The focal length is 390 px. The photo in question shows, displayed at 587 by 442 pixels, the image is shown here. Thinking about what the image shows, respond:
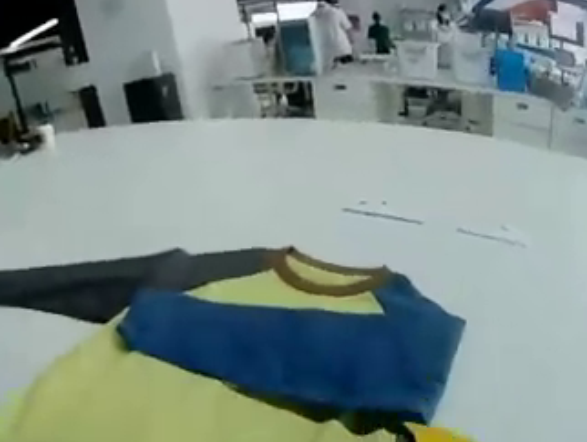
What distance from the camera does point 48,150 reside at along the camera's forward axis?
128.5cm

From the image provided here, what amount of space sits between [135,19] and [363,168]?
2758 mm

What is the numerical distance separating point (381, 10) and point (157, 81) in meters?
5.081

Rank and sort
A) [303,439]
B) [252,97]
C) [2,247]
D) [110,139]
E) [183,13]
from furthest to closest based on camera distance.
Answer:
[252,97] → [183,13] → [110,139] → [2,247] → [303,439]

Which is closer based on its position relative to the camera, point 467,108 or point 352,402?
point 352,402

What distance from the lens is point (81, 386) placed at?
0.282 meters

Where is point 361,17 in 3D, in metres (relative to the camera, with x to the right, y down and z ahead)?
(1.457, -3.565, 6.180)

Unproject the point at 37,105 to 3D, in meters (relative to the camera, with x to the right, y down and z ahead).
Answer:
(-3.725, -1.930, 4.778)

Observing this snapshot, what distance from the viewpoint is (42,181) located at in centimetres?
89.2

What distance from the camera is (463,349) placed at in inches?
12.73

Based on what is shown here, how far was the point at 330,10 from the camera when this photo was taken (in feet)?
13.289

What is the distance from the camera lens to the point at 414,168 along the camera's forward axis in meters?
0.747

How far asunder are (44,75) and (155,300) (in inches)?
238.58

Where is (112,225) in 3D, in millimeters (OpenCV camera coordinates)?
(-297, 4, 588)

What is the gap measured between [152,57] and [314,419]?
9.827 ft

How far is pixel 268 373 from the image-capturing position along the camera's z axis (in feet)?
0.998

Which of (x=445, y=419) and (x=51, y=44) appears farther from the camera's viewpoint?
(x=51, y=44)

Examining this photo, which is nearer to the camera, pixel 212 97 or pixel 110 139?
pixel 110 139

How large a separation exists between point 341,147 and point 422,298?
1.822ft

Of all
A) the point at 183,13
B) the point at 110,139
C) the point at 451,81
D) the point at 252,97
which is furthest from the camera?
the point at 252,97

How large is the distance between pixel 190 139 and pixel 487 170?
0.782 metres

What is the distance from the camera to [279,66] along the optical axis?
8.528 ft

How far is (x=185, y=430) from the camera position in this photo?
0.250m
